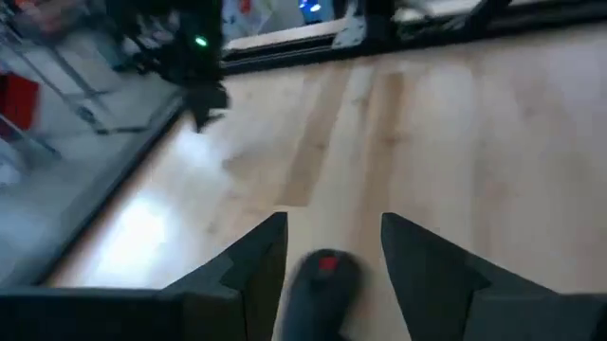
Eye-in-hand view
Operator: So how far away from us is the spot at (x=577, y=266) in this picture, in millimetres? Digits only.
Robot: 235
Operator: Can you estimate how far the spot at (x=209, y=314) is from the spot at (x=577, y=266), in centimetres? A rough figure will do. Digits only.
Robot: 30
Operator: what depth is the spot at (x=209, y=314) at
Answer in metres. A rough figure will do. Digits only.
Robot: 0.04
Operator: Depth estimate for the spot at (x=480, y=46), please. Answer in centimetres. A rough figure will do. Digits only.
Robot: 46
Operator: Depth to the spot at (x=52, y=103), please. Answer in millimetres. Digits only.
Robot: 2651
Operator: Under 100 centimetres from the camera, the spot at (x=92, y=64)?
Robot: Nope.
